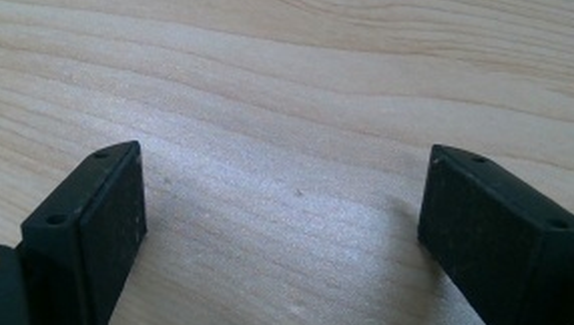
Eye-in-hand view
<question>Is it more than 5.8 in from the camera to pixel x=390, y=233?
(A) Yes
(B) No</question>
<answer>(B) No</answer>
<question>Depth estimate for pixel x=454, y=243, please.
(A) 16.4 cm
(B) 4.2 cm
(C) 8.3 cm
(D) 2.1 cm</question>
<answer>(C) 8.3 cm</answer>
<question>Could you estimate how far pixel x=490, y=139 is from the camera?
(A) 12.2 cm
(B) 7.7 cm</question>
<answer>(A) 12.2 cm</answer>
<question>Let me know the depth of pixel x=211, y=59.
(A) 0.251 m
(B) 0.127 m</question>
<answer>(B) 0.127 m</answer>
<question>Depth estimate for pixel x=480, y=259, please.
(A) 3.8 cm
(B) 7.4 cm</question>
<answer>(B) 7.4 cm</answer>
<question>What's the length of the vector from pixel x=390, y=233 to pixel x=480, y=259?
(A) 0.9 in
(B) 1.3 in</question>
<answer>(B) 1.3 in</answer>
